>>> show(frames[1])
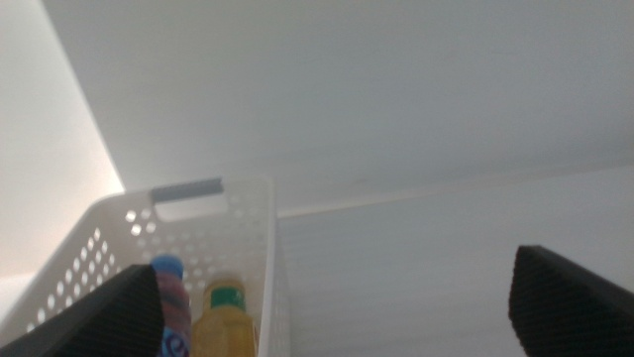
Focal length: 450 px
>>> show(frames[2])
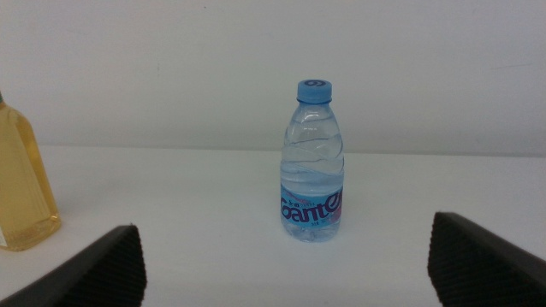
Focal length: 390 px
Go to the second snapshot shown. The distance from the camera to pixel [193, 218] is 44 cm.
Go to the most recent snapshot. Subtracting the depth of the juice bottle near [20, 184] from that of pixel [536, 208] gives 9 cm.
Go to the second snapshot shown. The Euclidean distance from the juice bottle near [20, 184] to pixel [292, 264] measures 28 cm.
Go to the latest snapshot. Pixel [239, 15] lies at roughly 57 cm from the camera.
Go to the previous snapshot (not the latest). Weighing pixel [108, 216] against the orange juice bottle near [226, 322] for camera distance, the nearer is the orange juice bottle near [226, 322].
